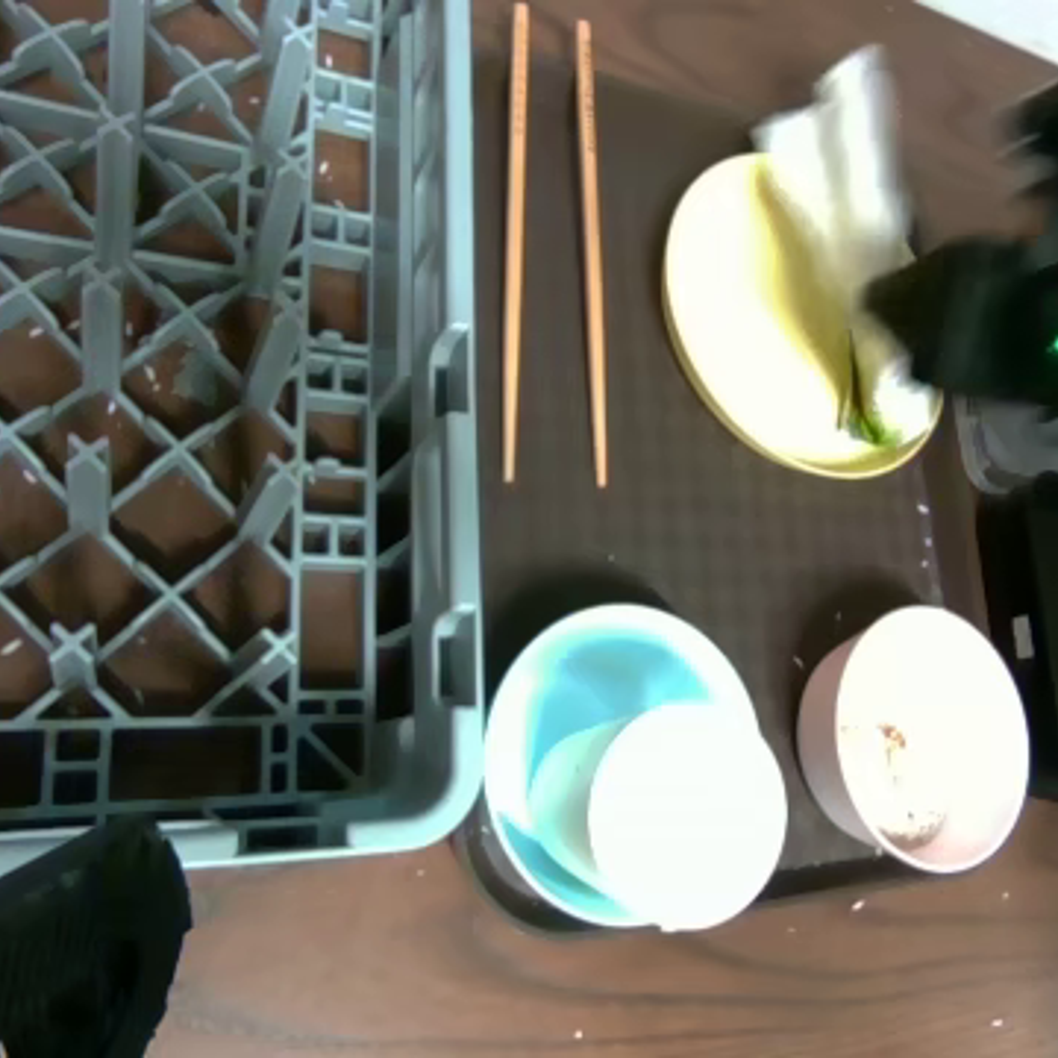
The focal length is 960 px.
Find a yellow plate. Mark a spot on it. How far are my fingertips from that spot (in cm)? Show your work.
Where the fingertips would meet: pixel (612, 869), depth ≈ 9.5 cm
Yellow plate: pixel (753, 321), depth ≈ 50.4 cm
Forward = object depth − fingertip depth = 50.4 − 9.5 = 40.9 cm
Right of the fingertips ≈ 7.1 cm
Down from the fingertips ≈ -14.4 cm
Straight-line distance = √(forward² + right² + down²) = √(40.9² + 7.1² + (-14.4)²) = 43.9 cm
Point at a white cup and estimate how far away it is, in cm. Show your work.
Position in the image: (656, 792)
Edges: (554, 856), (782, 788)
Span in the image = √((782 − 554)² + (856 − 788)²) = 238 px
Physical span ≈ 8.5 cm
Distance from the camera = focal length × physical span ÷ span in the image = 960 × 8.5 ÷ 238 = 34.3 cm
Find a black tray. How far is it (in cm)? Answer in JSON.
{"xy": [736, 542], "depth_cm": 46.9}
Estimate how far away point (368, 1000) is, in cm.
34.8
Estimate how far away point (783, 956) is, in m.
0.431
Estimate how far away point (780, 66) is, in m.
0.572
